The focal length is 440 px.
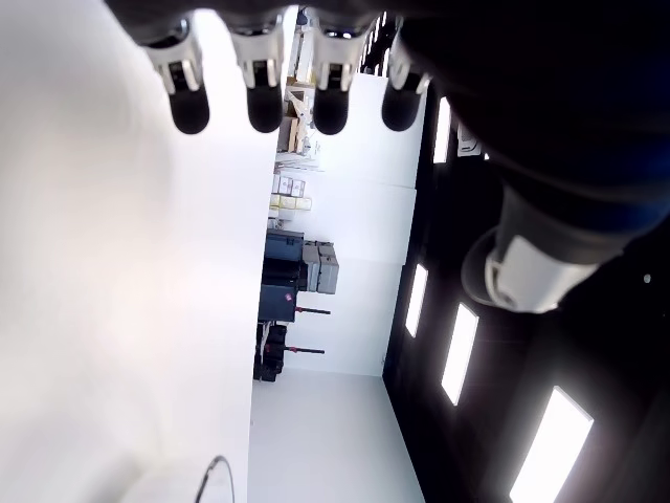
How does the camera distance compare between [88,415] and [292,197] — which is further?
[292,197]

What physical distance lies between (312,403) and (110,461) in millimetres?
3897

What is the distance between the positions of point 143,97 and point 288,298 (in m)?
2.943

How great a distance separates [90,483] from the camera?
0.097 m

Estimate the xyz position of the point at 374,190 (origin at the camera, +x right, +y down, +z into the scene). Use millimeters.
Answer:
(371, -635, 3965)

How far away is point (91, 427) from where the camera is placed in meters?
0.103

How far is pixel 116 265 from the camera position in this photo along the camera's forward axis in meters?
0.123

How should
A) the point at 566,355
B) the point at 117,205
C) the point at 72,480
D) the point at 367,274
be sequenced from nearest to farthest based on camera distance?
the point at 72,480 < the point at 117,205 < the point at 566,355 < the point at 367,274

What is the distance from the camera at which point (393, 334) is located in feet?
14.424

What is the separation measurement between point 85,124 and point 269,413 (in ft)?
12.320

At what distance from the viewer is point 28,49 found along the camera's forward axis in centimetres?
6.0

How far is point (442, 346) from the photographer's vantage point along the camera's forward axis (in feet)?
11.940

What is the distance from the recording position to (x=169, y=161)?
0.163 meters

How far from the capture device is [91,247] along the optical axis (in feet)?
0.344

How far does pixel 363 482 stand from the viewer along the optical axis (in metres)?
3.101

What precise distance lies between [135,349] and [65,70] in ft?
0.335

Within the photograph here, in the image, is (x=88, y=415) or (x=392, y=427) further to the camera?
(x=392, y=427)

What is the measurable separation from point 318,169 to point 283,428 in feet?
7.356

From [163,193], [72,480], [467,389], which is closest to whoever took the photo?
[72,480]

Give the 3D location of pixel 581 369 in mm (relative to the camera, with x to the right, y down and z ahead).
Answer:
(1561, 689, 2332)

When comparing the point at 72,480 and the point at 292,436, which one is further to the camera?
the point at 292,436

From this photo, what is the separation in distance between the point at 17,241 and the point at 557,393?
258.8 cm

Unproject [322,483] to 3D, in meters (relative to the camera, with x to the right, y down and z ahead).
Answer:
(-0.081, 1.707, 3.007)
